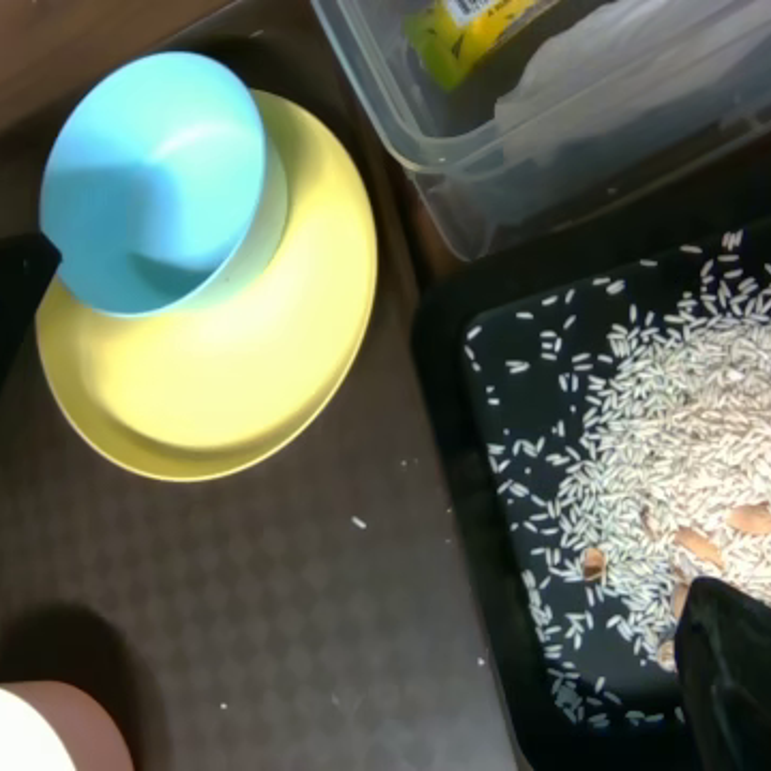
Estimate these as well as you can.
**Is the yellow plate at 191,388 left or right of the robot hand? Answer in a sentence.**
To line up with the yellow plate at 191,388, the gripper must shift left.

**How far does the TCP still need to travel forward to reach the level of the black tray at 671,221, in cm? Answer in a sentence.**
Along the gripper's pointing direction, the black tray at 671,221 lies ahead of the fingertips by 18.9 cm.

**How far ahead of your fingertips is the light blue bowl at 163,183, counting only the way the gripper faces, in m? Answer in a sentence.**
Only counting the approach direction, the light blue bowl at 163,183 is forward of the fingertip plane by 0.287 m.

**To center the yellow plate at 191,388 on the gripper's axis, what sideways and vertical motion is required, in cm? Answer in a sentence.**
The in-plane displacement from the gripper axis to the yellow plate at 191,388 amounts to 6.5 cm to the left and 6.9 cm down.

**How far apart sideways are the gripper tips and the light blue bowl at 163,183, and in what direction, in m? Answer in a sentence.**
The lateral move that lines the hand up with the light blue bowl at 163,183 is 0.083 m to the left.

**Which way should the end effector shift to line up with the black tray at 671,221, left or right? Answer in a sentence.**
The black tray at 671,221 is positioned to the gripper's right.

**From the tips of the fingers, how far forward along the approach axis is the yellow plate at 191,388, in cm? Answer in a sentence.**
The forward offset of the yellow plate at 191,388 from the gripper's fingertips along the gripper's axis is 22.9 cm.

